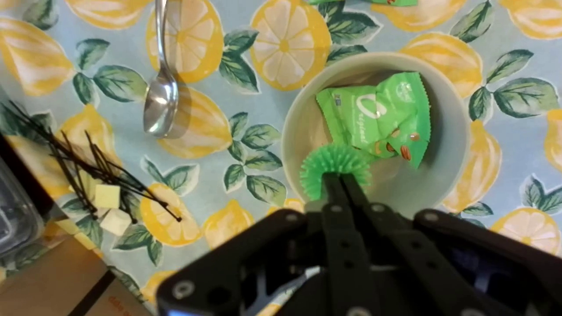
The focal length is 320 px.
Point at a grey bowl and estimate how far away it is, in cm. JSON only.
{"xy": [454, 131], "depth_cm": 25.3}
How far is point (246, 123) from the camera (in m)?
0.321
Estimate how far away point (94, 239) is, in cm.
35.5
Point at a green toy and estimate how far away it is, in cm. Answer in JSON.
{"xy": [331, 158], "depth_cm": 17.2}
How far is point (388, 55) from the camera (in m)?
0.232
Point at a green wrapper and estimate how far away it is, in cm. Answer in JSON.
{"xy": [364, 109], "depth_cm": 26.9}
